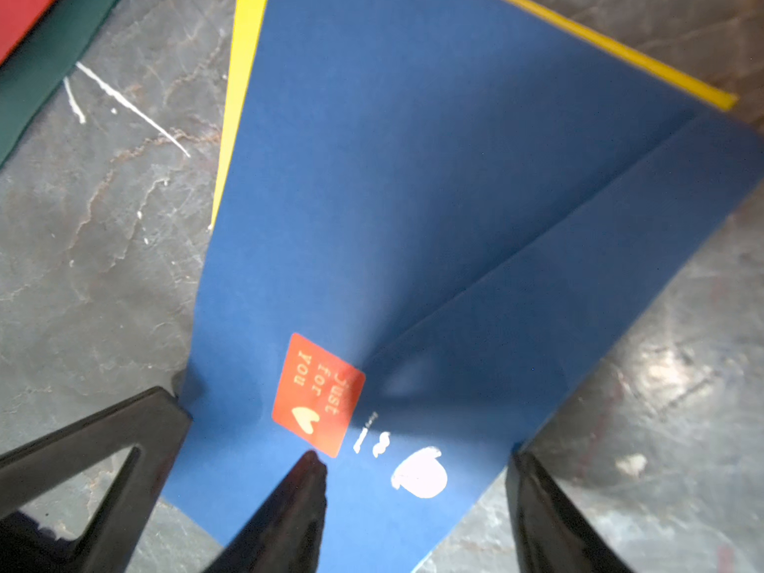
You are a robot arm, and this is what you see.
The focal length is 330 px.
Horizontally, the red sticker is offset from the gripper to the left.
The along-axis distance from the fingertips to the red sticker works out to 2.2 cm.
